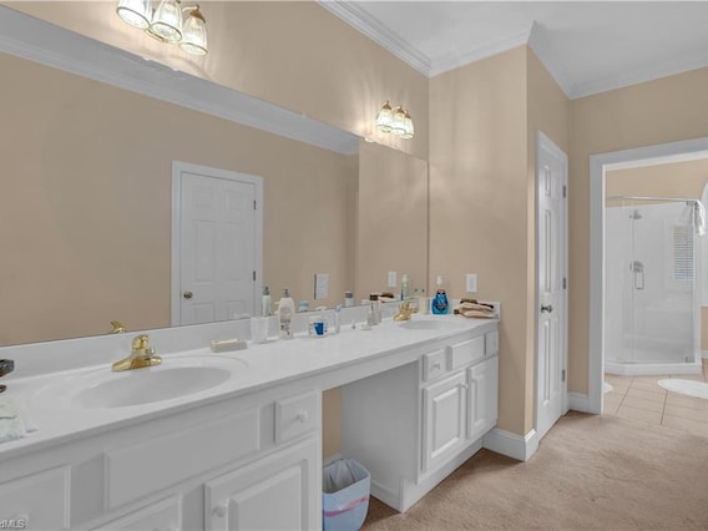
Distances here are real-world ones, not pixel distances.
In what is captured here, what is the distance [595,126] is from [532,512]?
2.74 metres

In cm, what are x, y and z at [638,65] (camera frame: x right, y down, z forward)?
(203, -142, 267)

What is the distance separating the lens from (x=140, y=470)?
923 millimetres

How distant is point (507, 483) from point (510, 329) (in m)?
0.85

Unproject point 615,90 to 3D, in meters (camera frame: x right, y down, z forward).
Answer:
(1.99, -1.33, 2.87)

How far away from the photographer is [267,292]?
1.82 meters

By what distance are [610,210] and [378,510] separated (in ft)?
14.0

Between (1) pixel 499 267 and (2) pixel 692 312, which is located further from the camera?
(2) pixel 692 312

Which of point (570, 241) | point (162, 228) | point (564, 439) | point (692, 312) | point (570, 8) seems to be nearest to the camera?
point (162, 228)

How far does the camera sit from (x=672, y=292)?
414cm

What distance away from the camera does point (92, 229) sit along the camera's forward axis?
1347 millimetres

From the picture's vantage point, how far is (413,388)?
1819 mm

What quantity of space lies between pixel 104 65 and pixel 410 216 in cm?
186

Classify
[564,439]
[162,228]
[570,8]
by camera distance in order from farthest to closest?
1. [564,439]
2. [570,8]
3. [162,228]

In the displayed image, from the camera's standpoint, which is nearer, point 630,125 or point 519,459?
point 519,459

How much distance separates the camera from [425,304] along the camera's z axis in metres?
2.71

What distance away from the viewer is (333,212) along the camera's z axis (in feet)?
7.05

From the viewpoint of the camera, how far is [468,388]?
6.98 feet

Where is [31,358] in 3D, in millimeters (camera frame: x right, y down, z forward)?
(-993, 287, 1241)

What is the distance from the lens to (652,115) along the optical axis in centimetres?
271

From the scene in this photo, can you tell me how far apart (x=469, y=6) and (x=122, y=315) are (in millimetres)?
2290

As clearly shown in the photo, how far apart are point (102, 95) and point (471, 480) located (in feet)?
8.06
